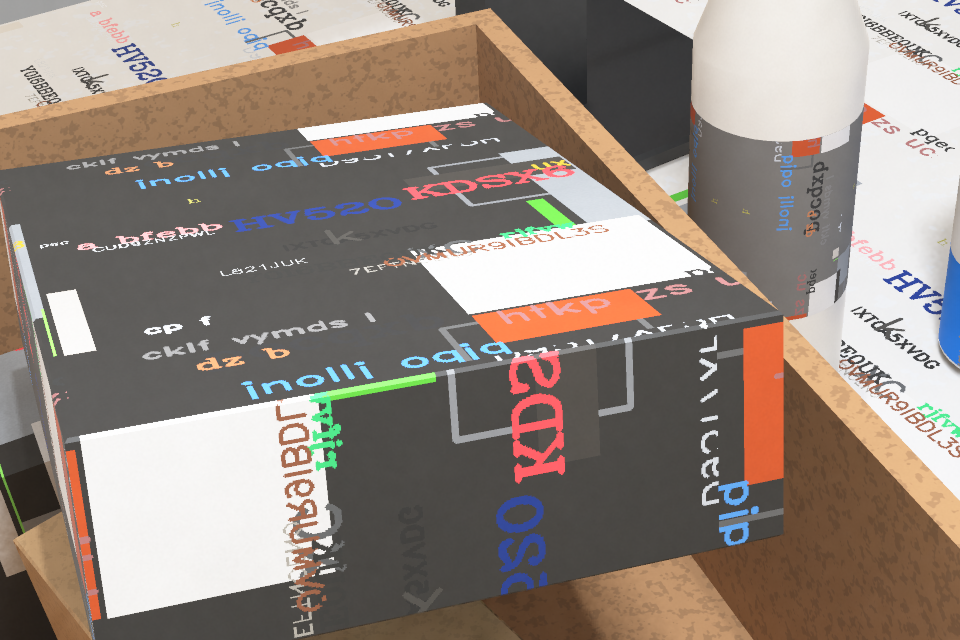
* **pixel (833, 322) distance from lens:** 66.8 cm
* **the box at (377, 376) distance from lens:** 38.4 cm
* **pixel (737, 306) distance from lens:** 41.0 cm
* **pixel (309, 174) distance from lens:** 52.9 cm
